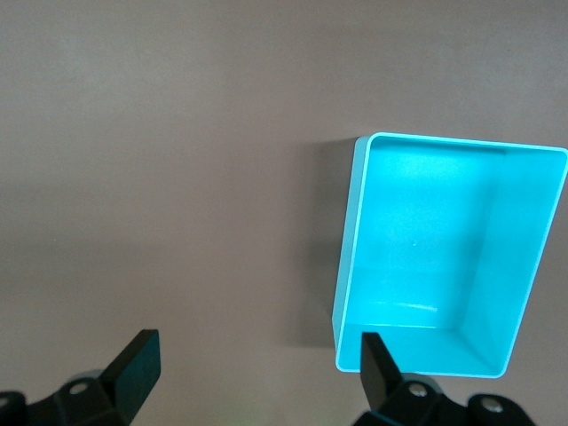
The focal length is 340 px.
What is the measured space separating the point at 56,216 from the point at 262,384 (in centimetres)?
42.5

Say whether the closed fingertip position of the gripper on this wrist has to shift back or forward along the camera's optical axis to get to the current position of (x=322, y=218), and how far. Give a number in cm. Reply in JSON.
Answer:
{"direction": "forward", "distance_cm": 34.9}

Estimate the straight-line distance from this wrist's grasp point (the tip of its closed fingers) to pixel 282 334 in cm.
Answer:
42.3

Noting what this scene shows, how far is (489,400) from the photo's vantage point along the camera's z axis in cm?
9.7

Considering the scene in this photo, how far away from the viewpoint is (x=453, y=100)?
18.60 inches

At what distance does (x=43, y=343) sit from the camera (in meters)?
0.56

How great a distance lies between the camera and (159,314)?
0.55m

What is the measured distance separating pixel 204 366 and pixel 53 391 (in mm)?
264

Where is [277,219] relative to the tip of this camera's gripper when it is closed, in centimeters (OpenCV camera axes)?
(-0.2, -5.2, 34.8)

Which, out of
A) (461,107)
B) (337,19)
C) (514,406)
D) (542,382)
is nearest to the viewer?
(514,406)

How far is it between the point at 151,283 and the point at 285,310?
0.705 feet

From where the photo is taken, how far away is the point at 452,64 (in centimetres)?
46.0

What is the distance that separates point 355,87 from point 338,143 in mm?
78

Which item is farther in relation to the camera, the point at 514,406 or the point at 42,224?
the point at 42,224

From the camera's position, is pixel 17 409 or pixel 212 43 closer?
pixel 17 409

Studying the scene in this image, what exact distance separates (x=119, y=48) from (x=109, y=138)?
4.64 inches

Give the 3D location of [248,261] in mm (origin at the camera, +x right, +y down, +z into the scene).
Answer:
(-58, 72, 528)

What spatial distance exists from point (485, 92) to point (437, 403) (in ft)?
1.61

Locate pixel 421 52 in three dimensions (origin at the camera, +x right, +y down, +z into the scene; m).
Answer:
(0.180, -0.216, 0.455)

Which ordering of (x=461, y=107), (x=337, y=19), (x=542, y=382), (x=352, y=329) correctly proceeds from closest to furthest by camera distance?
(x=337, y=19) → (x=461, y=107) → (x=352, y=329) → (x=542, y=382)

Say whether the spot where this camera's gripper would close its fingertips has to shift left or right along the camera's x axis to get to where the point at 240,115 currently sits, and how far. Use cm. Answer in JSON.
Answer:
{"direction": "left", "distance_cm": 5.2}

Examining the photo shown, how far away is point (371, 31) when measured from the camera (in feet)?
1.47

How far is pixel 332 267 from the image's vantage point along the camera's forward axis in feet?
1.75

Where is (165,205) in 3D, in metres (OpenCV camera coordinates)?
(-0.176, -0.013, 0.501)

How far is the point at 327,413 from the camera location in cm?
61.0

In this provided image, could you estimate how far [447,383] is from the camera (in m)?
0.60
